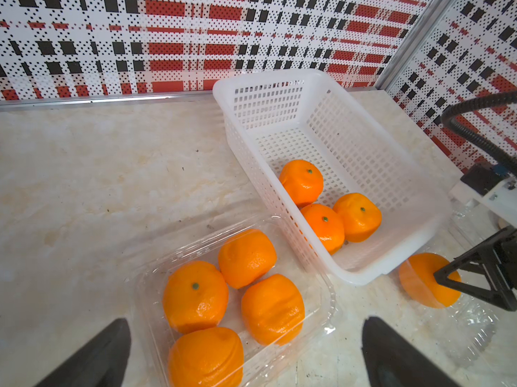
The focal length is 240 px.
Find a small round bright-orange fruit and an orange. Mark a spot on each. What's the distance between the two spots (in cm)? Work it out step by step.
Small round bright-orange fruit: pixel (247, 256), depth: about 28.3 cm
Orange: pixel (195, 292), depth: about 25.6 cm
Difference in the image plane: about 6.3 cm
Depth difference = 28.3 - 25.6 = 2.7 cm
Total distance = sqrt(difference in the image plane^2 + depth difference^2) = sqrt(6.3^2 + 2.7^2) = 6.9 cm
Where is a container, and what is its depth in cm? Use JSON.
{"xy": [266, 360], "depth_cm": 28.9}
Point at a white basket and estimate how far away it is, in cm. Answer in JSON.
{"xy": [292, 115], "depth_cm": 51.4}
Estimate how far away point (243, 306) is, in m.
0.282
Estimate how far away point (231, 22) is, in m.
0.484
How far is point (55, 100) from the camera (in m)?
0.439
